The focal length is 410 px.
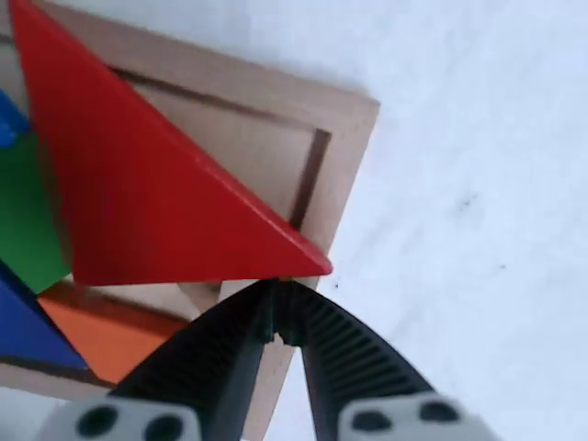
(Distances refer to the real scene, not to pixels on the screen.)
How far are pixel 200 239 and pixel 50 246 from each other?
4.3cm

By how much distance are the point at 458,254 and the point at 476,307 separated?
20 mm

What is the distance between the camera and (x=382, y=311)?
132mm

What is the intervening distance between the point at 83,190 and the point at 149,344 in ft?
0.169

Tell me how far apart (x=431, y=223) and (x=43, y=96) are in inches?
4.15

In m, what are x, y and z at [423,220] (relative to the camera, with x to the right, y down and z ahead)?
(0.034, 0.000, 0.120)

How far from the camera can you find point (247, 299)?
0.110 metres

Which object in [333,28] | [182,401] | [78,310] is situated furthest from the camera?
[78,310]

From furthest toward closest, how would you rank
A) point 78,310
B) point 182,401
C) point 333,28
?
point 78,310
point 333,28
point 182,401

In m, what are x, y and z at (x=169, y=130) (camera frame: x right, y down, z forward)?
(-0.032, -0.022, 0.100)

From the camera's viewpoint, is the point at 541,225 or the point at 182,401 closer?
the point at 182,401

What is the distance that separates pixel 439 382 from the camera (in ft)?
0.469

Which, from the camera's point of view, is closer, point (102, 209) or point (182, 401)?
point (182, 401)

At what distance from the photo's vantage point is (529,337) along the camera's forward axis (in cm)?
13.5

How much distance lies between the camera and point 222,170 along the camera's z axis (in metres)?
0.104

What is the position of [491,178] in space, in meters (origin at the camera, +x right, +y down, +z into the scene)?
(0.051, -0.012, 0.115)

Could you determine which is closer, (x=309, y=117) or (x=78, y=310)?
(x=309, y=117)

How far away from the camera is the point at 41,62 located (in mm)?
95

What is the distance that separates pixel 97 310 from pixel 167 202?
0.048m

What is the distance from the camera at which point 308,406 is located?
0.485 feet

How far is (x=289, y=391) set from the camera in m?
0.145

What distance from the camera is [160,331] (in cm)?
12.8

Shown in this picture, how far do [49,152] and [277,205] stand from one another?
5.9cm
